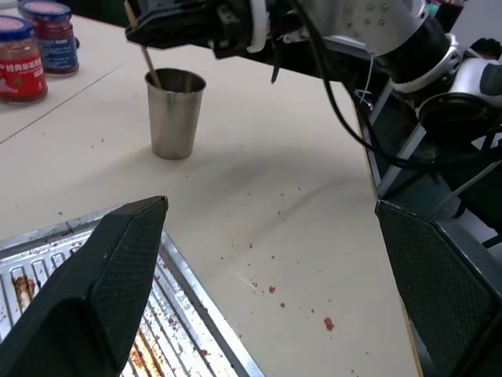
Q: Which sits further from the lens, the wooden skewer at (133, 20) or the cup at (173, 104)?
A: The cup
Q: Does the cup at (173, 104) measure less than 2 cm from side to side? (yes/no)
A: No
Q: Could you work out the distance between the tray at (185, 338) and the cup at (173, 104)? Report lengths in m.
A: 0.212 m
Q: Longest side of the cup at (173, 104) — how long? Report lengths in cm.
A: 9.8 cm
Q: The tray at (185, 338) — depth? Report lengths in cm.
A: 19.9 cm
